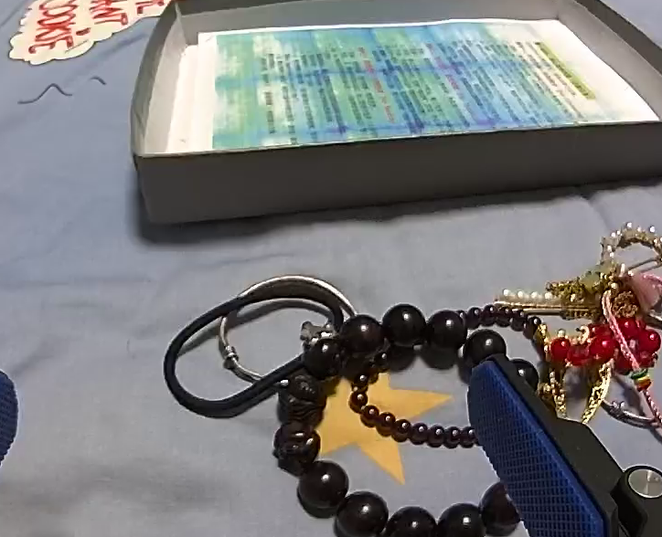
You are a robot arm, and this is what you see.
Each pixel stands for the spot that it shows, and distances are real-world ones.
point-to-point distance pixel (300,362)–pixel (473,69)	0.231 meters.
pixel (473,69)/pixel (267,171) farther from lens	Pixel (473,69).
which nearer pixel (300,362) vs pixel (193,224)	Pixel (300,362).
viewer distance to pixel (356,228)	0.231 meters.
